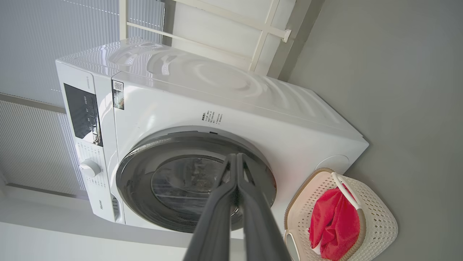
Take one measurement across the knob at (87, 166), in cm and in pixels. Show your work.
Physical span ≈ 5.5 cm
Edge pixels: (84, 161), (95, 176)
Apparent span = √((95 − 84)² + (176 − 161)²) = 19 px
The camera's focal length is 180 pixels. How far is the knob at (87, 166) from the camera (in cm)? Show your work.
Depth = focal length × physical span / apparent span = 180 × 5.5 / 19 = 52.1 cm
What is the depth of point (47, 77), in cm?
126.5
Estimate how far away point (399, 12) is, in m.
0.52
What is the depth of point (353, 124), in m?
0.63
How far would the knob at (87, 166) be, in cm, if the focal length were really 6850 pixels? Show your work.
Depth = focal length × physical span / apparent span = 6850 × 5.5 / 19 = 1982.9 cm
